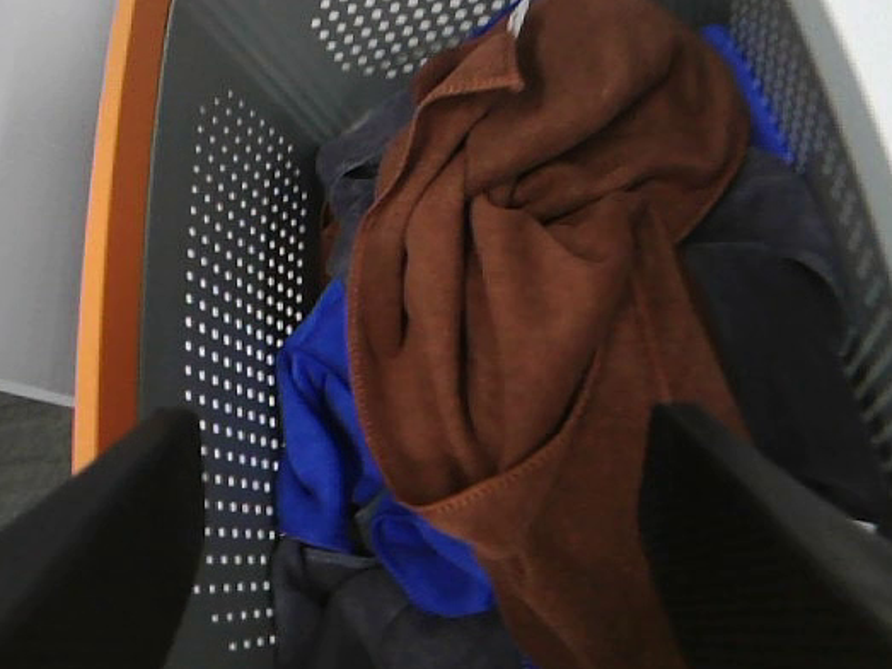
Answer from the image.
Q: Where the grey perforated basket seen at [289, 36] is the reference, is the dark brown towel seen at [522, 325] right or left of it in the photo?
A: Right.
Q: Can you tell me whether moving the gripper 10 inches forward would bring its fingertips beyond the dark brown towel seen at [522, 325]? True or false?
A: True.
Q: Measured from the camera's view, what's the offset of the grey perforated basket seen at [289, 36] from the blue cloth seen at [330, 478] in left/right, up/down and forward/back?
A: Left by 1.1 inches, up by 8.4 inches and forward by 2.5 inches.
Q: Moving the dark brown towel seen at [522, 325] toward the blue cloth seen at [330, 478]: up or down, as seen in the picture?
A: Down.
